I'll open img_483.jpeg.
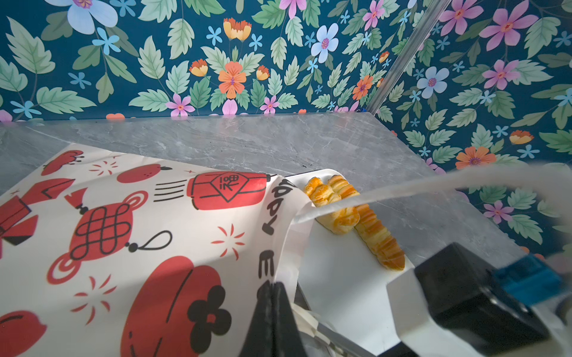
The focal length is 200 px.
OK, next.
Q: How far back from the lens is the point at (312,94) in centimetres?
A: 64.3 cm
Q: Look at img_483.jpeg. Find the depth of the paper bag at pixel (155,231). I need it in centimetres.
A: 14.1 cm
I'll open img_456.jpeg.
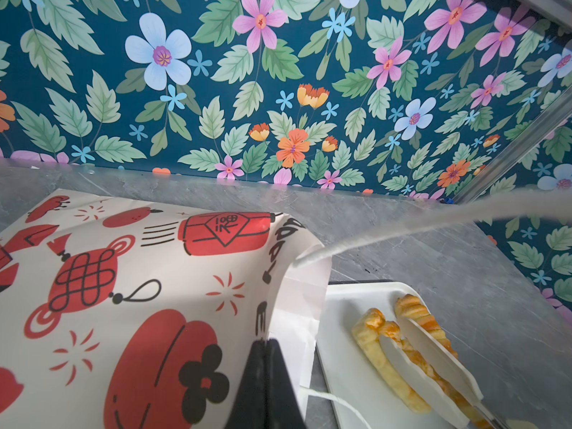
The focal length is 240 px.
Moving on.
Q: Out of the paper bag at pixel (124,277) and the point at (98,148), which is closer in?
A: the paper bag at pixel (124,277)
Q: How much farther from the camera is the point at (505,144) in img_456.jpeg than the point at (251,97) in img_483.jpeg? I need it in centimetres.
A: 12.6 cm
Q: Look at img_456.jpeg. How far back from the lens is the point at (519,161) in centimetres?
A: 68.3 cm
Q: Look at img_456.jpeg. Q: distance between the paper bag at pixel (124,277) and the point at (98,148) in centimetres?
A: 33.6 cm
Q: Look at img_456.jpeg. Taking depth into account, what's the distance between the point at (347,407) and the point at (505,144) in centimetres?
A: 74.3 cm
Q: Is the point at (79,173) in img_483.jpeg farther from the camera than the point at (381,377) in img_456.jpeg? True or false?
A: false
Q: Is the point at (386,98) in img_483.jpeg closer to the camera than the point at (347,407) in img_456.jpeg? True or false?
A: false
